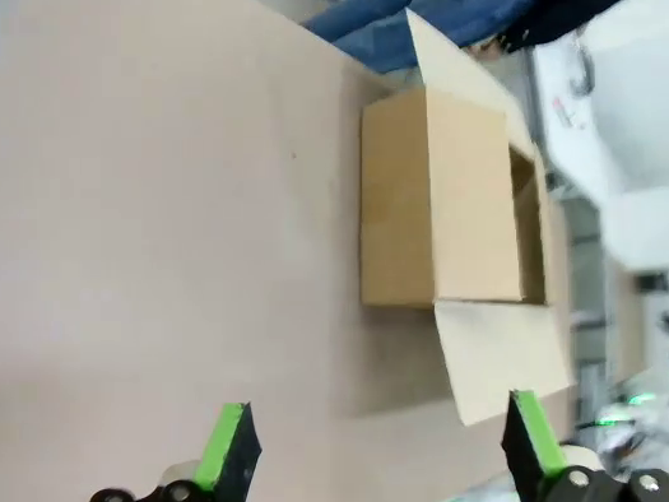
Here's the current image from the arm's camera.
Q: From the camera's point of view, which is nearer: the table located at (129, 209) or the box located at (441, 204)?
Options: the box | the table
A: the table
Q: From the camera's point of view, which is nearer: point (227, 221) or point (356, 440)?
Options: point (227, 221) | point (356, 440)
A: point (227, 221)
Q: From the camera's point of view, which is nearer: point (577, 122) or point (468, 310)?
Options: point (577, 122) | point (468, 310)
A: point (468, 310)
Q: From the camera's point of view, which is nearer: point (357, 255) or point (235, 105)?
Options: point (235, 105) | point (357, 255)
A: point (235, 105)
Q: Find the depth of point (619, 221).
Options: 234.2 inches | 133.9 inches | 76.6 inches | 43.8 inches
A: 76.6 inches
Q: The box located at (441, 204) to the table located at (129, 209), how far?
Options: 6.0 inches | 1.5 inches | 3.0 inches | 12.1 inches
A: 12.1 inches
